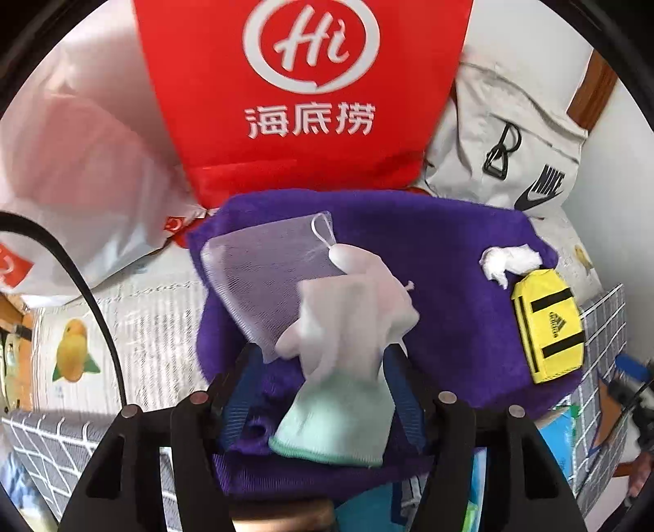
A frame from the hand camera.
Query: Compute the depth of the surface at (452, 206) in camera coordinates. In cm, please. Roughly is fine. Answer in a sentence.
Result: The distance from the camera to the surface at (452, 206) is 21 cm.
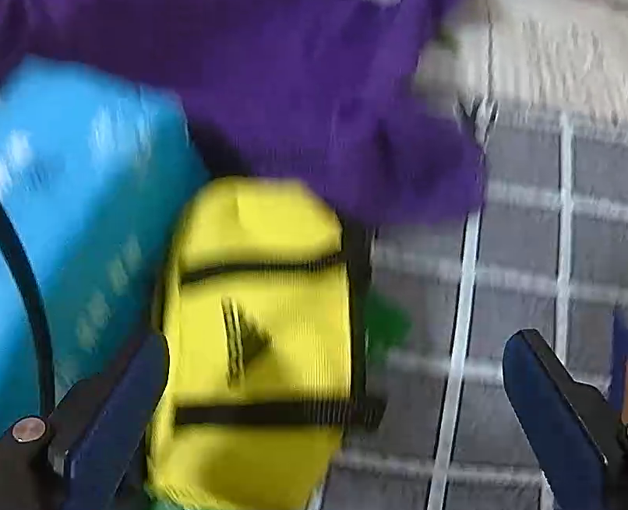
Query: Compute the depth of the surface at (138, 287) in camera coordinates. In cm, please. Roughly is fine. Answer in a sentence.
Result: The distance from the camera to the surface at (138, 287) is 17 cm.
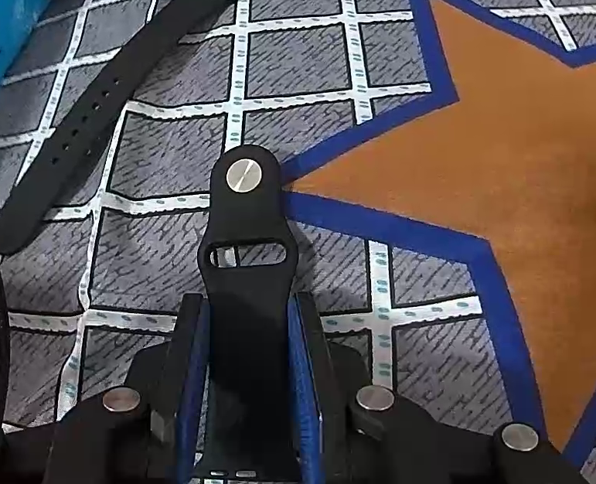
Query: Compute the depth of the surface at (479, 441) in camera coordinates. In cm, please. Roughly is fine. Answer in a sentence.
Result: The distance from the camera to the surface at (479, 441) is 8 cm.
